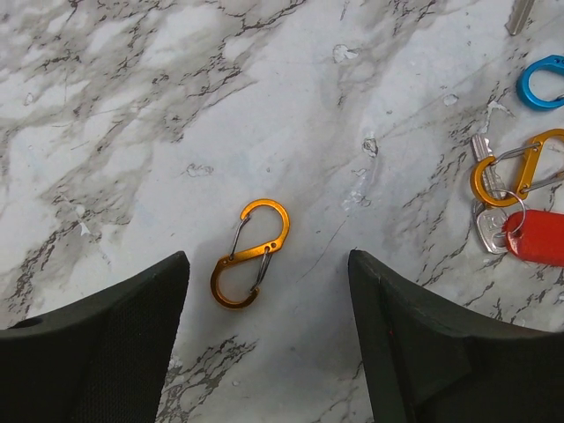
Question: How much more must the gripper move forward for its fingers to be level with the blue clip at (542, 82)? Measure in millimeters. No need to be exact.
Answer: 60mm

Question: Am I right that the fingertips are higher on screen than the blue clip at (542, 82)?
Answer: no

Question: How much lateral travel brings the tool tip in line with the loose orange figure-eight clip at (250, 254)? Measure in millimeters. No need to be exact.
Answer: left 8mm

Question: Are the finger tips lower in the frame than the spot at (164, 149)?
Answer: yes

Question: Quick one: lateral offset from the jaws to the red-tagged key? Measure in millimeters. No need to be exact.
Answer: right 111mm

